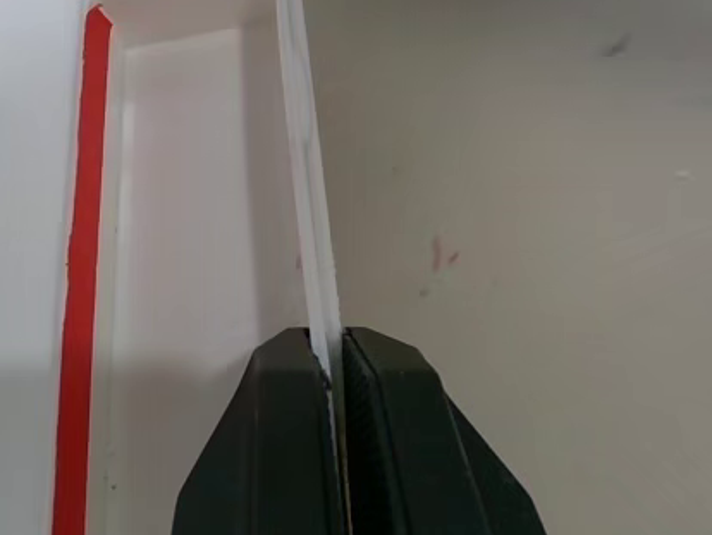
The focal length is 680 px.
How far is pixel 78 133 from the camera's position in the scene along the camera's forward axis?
0.130m

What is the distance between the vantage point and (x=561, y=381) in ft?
0.361

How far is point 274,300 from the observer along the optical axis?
0.369 ft

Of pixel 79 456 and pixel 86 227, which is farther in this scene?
pixel 86 227

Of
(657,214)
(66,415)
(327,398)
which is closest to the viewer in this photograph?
(327,398)

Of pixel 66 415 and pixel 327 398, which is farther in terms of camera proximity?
pixel 66 415

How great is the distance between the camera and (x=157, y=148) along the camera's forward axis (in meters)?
0.129

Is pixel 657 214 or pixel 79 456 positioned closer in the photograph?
pixel 79 456

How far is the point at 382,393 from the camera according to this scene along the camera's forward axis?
7.5cm

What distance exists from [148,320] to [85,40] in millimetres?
66

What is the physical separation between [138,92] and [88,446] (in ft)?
0.244

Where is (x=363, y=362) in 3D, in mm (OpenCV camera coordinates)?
(1, 12, 83)

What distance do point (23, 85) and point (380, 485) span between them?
0.118 m

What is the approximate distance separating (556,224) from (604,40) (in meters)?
0.047

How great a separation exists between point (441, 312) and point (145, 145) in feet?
0.214

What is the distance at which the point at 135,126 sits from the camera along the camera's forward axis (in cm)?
13.3

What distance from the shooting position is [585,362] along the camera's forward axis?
0.112 metres

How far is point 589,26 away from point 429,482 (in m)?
0.118

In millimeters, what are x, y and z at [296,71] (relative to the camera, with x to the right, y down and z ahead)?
(-11, -37, 128)

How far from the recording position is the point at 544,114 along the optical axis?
0.138 metres

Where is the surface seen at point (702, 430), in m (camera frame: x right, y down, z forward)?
(0.051, 0.025, 0.105)

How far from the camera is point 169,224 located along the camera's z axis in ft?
0.396

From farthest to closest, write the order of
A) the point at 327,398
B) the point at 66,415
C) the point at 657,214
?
the point at 657,214
the point at 66,415
the point at 327,398
